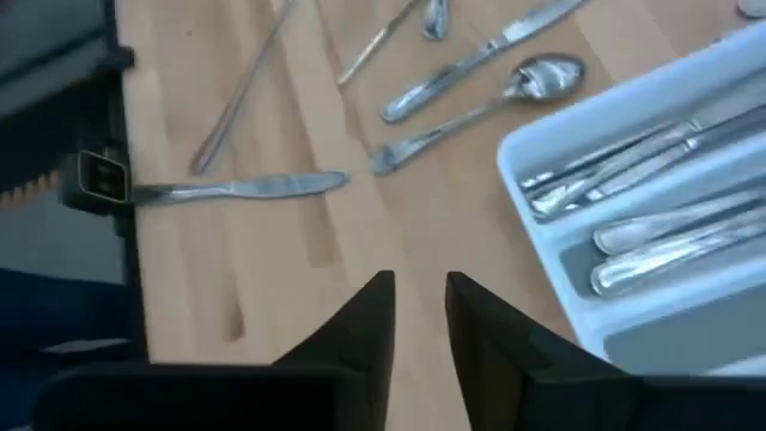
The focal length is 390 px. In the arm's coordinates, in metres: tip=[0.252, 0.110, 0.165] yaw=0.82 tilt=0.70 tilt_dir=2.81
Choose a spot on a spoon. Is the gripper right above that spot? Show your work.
Spoon: at (526, 83)
Going straight down, the gripper lands at: (479, 306)
Gap right in the picture ≈ 0.044 m
Gap up in the picture ≈ 0.167 m
Picture right, in the arm's axes = (cos(yaw), sin(yaw)) = (cos(0.82), sin(0.82)) = (0.682, 0.731)
Picture up, in the arm's axes = (-sin(yaw), cos(yaw)) = (-0.731, 0.682)
Move = gap right × picture right + gap up × picture up = 0.044 × (0.682, 0.731) + 0.167 × (-0.731, 0.682) = (-0.092, 0.146) m
Target = tip + move = (0.252, 0.110) + (-0.092, 0.146) = (0.160, 0.256) m
Length of the move = √((-0.092)² + 0.146²) = 0.173 m
Lined up (within 0.02 m)? 0.173 ≥ 0.02, so no
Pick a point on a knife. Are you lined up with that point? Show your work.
Knife: at (239, 189)
Going straight down, the gripper lands at: (479, 306)
Gap right in the picture ≈ -0.201 m
Gap up in the picture ≈ 0.101 m
Picture right, in the arm's axes = (cos(yaw), sin(yaw)) = (cos(0.82), sin(0.82)) = (0.682, 0.731)
Picture up, in the arm's axes = (-sin(yaw), cos(yaw)) = (-0.731, 0.682)
Move = gap right × picture right + gap up × picture up = -0.201 × (0.682, 0.731) + 0.101 × (-0.731, 0.682) = (-0.211, -0.078) m
Target = tip + move = (0.252, 0.110) + (-0.211, -0.078) = (0.041, 0.032) m
Length of the move = √((-0.211)² + (-0.078)²) = 0.225 m
Lined up (within 0.02 m)? 0.225 ≥ 0.02, so no
